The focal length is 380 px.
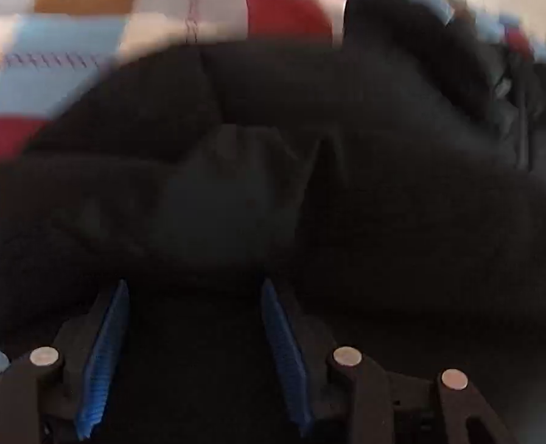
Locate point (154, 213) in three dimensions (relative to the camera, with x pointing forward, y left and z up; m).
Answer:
(0.108, 0.035, 0.002)

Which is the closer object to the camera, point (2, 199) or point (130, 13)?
point (2, 199)

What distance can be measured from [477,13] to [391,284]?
0.530 meters

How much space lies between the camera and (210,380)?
0.338ft

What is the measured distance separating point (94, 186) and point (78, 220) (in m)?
0.013

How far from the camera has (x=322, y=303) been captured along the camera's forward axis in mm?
125

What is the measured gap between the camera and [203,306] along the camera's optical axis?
0.381 ft

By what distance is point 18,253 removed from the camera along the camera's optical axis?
9.7 centimetres

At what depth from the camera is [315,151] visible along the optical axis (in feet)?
0.411

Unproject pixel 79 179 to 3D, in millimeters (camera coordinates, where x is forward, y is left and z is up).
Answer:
(106, 60, 13)

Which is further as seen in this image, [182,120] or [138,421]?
[182,120]

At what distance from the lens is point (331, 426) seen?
7.0 centimetres

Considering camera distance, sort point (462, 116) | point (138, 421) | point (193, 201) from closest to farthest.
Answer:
point (138, 421)
point (193, 201)
point (462, 116)

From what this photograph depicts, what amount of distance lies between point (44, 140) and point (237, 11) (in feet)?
0.618

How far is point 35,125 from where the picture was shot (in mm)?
158

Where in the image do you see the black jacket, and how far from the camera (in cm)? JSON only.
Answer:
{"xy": [380, 197], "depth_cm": 12.7}

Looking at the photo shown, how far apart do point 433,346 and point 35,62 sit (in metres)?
0.242

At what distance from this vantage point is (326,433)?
2.79 inches
